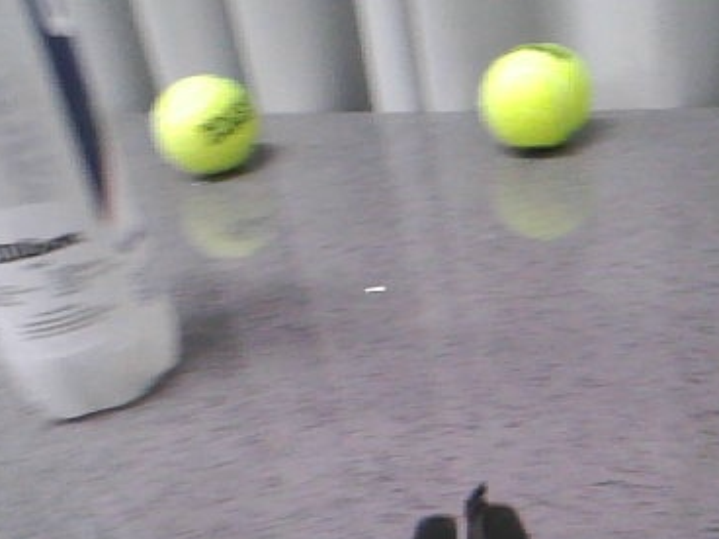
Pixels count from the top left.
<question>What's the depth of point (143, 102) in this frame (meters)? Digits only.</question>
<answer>0.892</answer>
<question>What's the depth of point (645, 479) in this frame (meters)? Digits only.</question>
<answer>0.327</answer>
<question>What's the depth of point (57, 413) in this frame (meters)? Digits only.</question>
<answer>0.432</answer>
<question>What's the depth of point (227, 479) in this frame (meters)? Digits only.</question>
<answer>0.376</answer>
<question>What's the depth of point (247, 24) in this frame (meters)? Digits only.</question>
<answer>0.773</answer>
